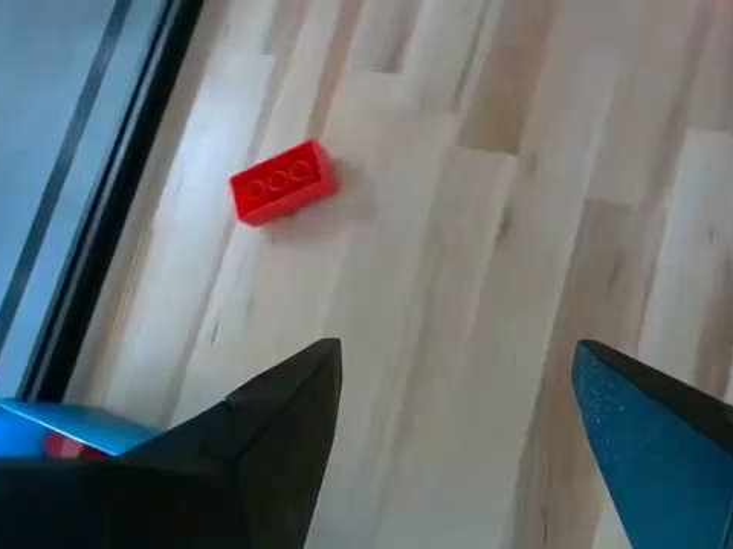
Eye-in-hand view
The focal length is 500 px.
distance from fingertips to the red block at (287,182) ... 24.1 centimetres
